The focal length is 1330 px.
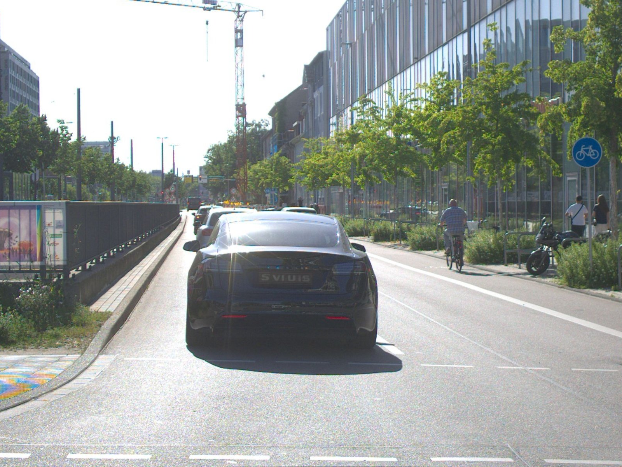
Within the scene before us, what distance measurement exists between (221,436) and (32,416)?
1.54 metres

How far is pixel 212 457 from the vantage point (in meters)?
7.94

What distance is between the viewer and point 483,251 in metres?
36.4

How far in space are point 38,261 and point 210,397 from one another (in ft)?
23.5

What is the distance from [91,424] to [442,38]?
60732 mm

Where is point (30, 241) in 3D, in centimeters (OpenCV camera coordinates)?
(-355, 10, 1695)

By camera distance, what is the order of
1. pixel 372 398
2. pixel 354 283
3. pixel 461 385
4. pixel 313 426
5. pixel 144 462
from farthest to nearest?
pixel 354 283 → pixel 461 385 → pixel 372 398 → pixel 313 426 → pixel 144 462

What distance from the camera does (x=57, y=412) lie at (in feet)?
31.2

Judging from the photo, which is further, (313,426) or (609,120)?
(609,120)

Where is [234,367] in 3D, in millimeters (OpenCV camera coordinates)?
(-708, 1238, 12415)

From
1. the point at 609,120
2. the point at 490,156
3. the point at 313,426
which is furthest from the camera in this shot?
the point at 490,156

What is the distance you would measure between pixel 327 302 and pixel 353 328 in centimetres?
36

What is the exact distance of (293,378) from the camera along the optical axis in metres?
11.8

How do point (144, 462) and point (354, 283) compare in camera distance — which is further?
point (354, 283)

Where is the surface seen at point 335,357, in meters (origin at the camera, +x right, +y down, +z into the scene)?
(0.25, 1.25, 13.48)

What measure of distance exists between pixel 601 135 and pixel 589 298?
17.4ft

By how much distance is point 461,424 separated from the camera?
367 inches

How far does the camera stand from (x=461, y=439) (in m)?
8.76

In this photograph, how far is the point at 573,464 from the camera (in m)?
8.01

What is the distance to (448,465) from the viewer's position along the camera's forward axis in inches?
309

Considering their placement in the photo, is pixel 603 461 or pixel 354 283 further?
pixel 354 283

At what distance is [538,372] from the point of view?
41.7ft

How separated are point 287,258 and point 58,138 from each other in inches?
2506
